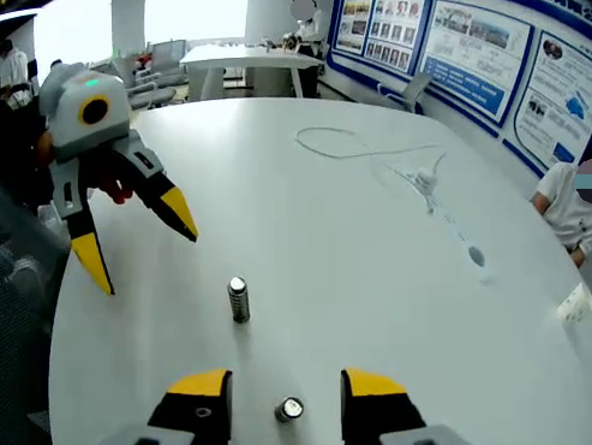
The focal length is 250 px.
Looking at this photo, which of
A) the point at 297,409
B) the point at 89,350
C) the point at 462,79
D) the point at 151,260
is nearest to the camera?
the point at 297,409

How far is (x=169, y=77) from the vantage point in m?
2.370

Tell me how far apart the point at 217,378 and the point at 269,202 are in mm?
285

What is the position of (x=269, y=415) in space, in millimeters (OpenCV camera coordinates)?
(-21, 155, 161)

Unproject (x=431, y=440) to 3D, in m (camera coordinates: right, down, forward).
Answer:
(0.039, 0.058, 0.042)

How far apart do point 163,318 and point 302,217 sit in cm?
21.3

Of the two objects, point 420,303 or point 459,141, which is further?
point 459,141

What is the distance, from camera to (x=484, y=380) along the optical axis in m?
0.189

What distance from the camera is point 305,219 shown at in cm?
33.8

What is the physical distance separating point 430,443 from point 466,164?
2.654ft

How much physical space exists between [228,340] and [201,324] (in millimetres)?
32

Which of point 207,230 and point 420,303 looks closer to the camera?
point 420,303

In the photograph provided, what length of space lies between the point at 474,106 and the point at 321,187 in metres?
2.235

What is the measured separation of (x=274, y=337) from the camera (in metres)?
0.214

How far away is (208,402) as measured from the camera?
0.067m

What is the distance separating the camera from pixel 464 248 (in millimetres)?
347

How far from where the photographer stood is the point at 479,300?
275 millimetres

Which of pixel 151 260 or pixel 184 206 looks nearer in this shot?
pixel 184 206

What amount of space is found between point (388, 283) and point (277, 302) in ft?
0.435

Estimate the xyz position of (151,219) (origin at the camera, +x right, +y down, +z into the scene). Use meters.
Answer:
(-0.193, -0.009, 0.302)

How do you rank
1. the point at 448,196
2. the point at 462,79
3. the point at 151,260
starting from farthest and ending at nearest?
1. the point at 462,79
2. the point at 448,196
3. the point at 151,260

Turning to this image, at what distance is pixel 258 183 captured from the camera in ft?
1.263

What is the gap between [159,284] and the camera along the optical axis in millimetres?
235
